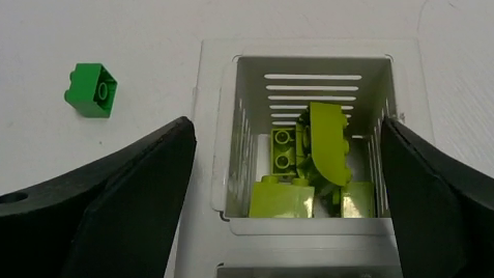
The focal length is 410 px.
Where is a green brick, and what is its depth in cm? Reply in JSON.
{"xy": [91, 89], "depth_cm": 29.4}
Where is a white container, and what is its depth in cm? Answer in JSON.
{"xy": [222, 139], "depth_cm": 17.5}
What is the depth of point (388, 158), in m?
0.139
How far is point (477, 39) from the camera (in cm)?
35.7
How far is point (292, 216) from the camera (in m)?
0.199
